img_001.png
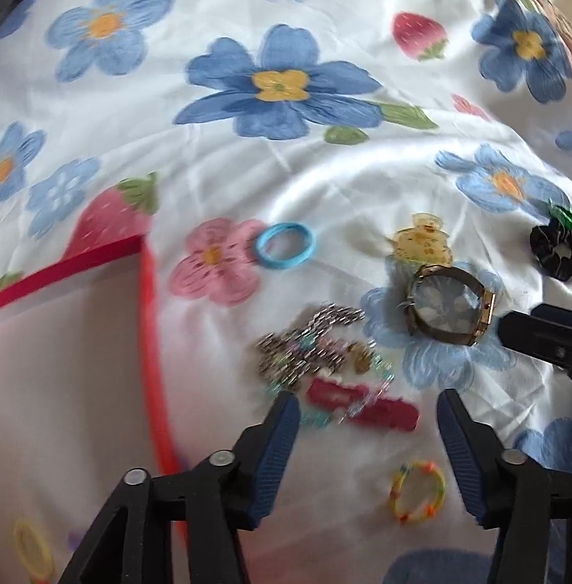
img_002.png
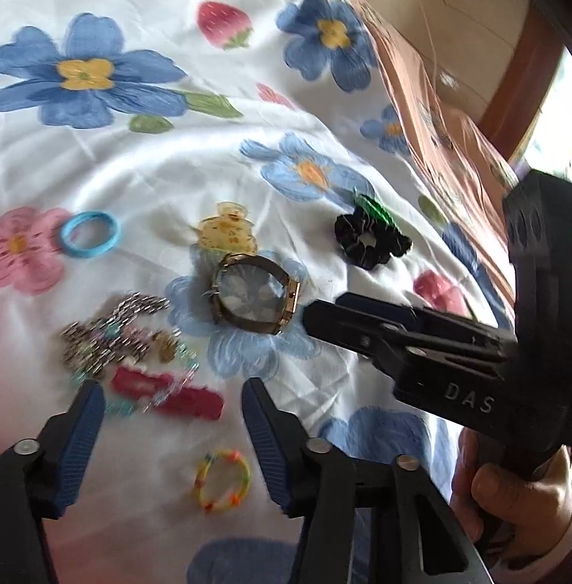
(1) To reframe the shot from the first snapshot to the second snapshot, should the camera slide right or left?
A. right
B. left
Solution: A.
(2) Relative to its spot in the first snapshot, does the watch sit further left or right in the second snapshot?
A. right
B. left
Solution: B.
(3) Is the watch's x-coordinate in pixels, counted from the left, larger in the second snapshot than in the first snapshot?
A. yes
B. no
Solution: B.
